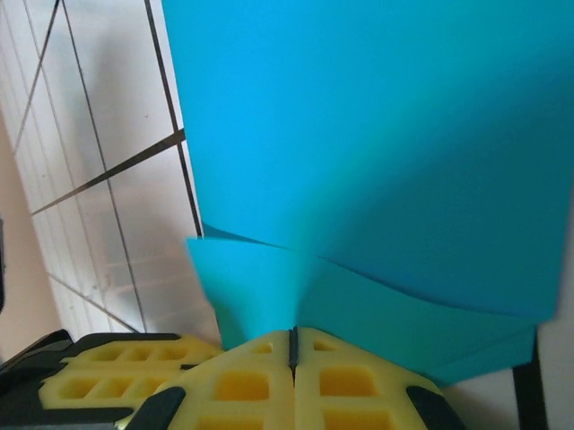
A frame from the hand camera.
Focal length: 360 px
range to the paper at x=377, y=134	6.3 centimetres
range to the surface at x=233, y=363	7.2 centimetres
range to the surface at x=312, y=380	6.6 centimetres
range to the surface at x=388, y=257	6.8 centimetres
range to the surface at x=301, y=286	8.9 centimetres
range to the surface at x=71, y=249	35.1 centimetres
